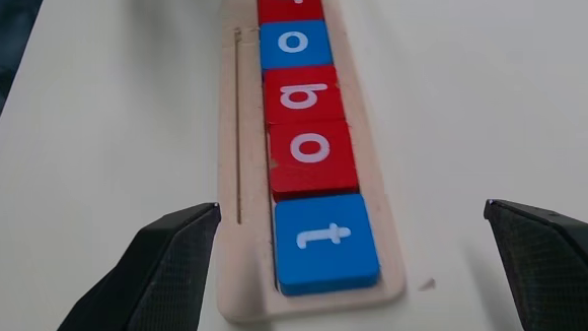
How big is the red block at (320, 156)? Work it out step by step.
Actual size ≈ 3.2 cm
Opposite edges: (269, 163), (352, 153)
Size in the image = √((352 - 269)² + (163 - 153)²) = 84 px
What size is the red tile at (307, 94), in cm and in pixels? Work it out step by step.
Actual size ≈ 3.2 cm
Opposite edges: (265, 97), (340, 92)
Size in the image = √((340 - 265)² + (97 - 92)²) = 75 px
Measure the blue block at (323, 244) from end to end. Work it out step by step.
Actual size ≈ 3.3 cm
Opposite edges: (276, 249), (373, 239)
Size in the image = √((373 - 276)² + (249 - 239)²) = 98 px
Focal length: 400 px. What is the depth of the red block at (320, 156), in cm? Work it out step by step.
Depth = focal length · actual size / size in the image = 400 · 3.2 / 84 = 15.2 cm
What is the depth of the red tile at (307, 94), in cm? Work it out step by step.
Depth = focal length · actual size / size in the image = 400 · 3.2 / 75 = 17.1 cm
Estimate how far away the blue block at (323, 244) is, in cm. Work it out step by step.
Depth = focal length · actual size / size in the image = 400 · 3.3 / 98 = 13.5 cm
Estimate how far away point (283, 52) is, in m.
0.182
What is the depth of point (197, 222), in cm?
8.7
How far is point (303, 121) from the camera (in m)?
0.162
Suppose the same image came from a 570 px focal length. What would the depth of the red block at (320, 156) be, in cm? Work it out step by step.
Depth = focal length · actual size / size in the image = 570 · 3.2 / 84 = 21.7 cm
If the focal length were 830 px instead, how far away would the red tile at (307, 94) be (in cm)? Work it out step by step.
Depth = focal length · actual size / size in the image = 830 · 3.2 / 75 = 35.4 cm
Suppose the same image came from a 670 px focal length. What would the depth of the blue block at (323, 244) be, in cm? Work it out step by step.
Depth = focal length · actual size / size in the image = 670 · 3.3 / 98 = 22.6 cm
